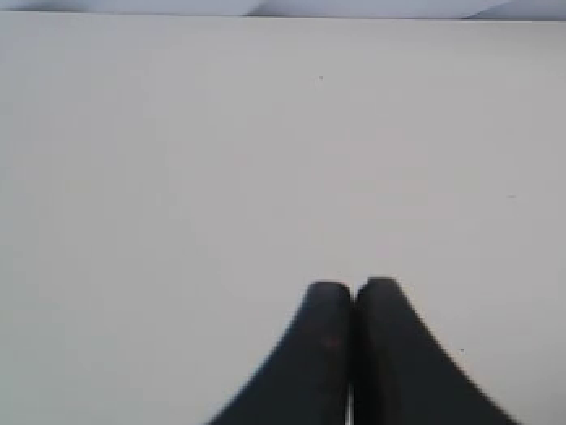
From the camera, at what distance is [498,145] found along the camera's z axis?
1.654ft

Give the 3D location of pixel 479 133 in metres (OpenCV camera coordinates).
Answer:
(0.129, -0.052, 0.516)

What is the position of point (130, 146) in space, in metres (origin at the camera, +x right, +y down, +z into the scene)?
(-0.099, -0.043, 0.529)

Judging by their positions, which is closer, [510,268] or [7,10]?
[510,268]

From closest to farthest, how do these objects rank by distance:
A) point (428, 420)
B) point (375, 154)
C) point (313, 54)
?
point (428, 420)
point (375, 154)
point (313, 54)

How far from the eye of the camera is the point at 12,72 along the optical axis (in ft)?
2.06

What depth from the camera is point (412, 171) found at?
486 millimetres

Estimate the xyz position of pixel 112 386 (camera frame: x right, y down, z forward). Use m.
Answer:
(-0.073, 0.075, 0.363)

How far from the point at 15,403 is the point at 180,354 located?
7.1cm

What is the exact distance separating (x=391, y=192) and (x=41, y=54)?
0.34m

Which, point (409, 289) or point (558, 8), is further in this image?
point (558, 8)

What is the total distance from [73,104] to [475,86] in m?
0.29

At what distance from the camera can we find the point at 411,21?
673 mm

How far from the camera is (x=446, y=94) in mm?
562

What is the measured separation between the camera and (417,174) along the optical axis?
1.582 feet

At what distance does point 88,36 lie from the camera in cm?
68.0

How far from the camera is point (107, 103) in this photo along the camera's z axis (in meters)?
0.58

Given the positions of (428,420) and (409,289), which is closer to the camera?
(428,420)

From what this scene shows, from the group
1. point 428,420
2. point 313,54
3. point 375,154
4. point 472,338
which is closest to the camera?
point 428,420

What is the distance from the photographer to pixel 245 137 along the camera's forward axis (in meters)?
0.53

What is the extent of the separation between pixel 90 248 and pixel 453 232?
197 mm

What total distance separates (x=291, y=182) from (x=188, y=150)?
0.256ft

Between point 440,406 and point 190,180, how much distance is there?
0.41 metres
